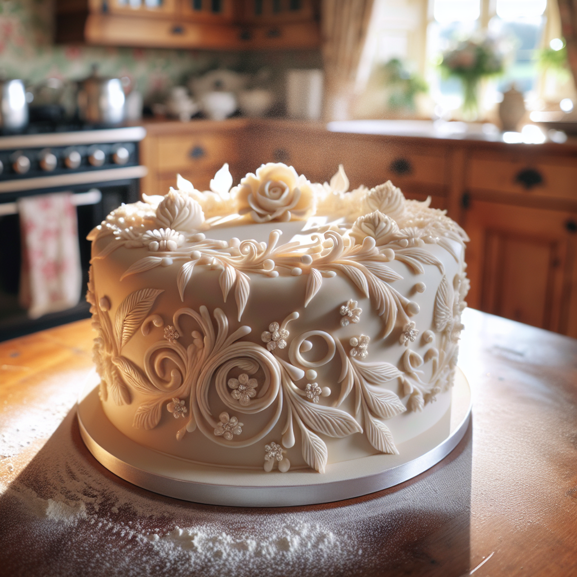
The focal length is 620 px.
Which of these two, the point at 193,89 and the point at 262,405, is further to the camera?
the point at 193,89

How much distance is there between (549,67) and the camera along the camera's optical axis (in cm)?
293

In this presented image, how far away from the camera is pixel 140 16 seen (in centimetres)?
307

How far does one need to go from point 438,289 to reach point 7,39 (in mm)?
2763

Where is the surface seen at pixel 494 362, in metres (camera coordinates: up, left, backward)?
(-0.15, -0.42, -1.27)

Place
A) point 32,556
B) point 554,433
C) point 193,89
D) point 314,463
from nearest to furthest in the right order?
point 32,556, point 314,463, point 554,433, point 193,89

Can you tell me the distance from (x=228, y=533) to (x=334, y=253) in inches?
14.9

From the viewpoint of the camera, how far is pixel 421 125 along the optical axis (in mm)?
3367

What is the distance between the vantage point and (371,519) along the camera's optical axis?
78 centimetres

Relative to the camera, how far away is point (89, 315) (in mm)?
2875

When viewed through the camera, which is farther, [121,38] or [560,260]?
[121,38]

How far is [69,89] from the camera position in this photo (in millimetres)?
3145

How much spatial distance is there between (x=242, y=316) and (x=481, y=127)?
2.65 metres

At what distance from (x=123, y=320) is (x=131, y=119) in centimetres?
263

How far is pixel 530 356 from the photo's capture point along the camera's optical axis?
50.8 inches

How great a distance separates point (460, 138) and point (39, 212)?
169cm

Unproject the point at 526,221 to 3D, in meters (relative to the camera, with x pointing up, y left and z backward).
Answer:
(0.25, -0.90, -2.36)

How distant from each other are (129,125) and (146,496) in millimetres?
2358

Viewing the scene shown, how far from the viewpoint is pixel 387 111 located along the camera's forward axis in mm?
3473

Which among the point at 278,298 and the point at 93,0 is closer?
the point at 278,298

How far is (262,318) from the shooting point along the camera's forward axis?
81 cm

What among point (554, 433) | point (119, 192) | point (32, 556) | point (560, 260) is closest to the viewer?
point (32, 556)

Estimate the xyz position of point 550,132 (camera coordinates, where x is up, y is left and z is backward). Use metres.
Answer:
(0.63, -1.05, -2.51)
